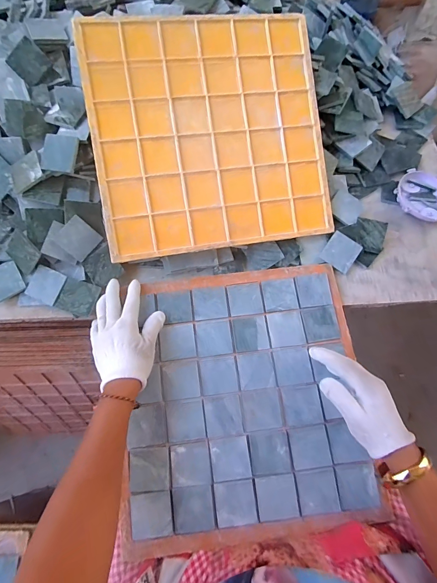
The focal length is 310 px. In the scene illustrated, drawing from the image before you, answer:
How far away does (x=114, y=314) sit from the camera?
443 millimetres

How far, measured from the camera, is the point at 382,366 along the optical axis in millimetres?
970

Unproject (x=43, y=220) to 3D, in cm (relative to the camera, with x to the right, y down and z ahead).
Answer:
(-25.4, -10.3, 45.5)

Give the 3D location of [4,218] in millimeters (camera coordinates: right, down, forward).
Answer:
(-333, -114, 489)

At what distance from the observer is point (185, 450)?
1.345 feet

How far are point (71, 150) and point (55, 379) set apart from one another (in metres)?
0.445

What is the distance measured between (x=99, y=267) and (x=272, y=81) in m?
0.373

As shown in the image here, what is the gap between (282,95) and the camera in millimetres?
457

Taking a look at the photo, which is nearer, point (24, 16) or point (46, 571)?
point (46, 571)

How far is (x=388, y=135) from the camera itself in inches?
23.55

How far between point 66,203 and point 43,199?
0.037m

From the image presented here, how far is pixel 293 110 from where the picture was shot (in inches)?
18.20

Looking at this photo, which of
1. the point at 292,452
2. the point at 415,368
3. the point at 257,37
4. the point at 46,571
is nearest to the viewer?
the point at 46,571

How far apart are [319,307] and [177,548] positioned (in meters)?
0.356

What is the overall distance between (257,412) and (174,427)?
0.113 m

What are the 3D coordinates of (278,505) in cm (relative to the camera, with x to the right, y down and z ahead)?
(7.4, 26.4, 38.8)

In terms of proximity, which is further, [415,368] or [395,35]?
[415,368]

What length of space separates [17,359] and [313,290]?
0.543 metres

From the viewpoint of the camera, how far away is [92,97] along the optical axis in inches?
16.57

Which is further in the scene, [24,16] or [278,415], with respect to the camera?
[24,16]

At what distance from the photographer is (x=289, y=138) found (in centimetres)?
46.2

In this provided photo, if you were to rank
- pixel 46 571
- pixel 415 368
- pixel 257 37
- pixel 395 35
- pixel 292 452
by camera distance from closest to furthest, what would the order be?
pixel 46 571 → pixel 292 452 → pixel 257 37 → pixel 395 35 → pixel 415 368

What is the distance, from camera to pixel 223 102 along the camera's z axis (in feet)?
1.467
